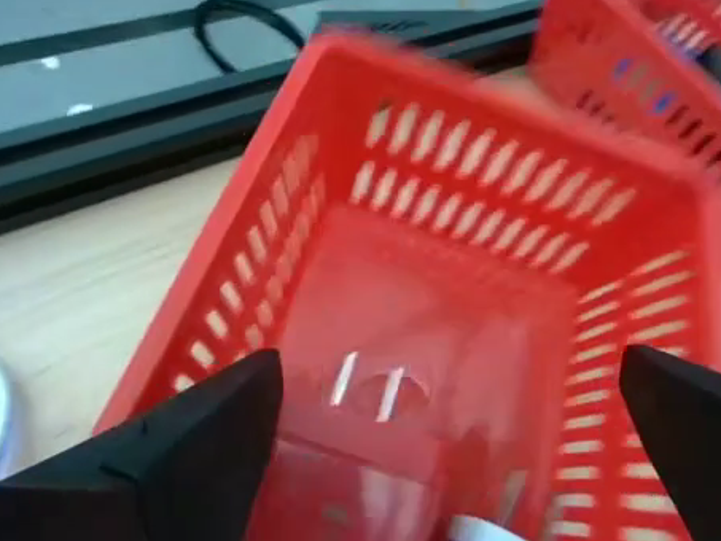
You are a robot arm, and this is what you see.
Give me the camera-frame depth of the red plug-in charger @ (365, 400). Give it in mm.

152 millimeters

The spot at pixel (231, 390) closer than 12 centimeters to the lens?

Yes

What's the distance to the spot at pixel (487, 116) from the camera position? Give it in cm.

14.4 centimeters

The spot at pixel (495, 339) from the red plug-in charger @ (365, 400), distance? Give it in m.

0.048 meters

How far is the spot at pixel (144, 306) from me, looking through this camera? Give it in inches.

6.3 inches

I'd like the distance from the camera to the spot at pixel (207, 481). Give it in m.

0.078 meters

